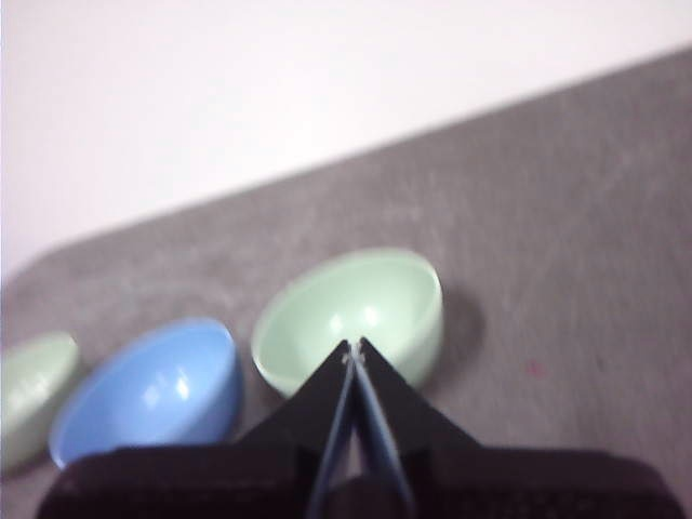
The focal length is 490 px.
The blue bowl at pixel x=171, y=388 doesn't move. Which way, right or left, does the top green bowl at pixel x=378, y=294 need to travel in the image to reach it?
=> Left.
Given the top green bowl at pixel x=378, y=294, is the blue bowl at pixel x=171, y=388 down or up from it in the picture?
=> Down.
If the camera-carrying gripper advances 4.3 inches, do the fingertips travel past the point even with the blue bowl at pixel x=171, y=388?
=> No.
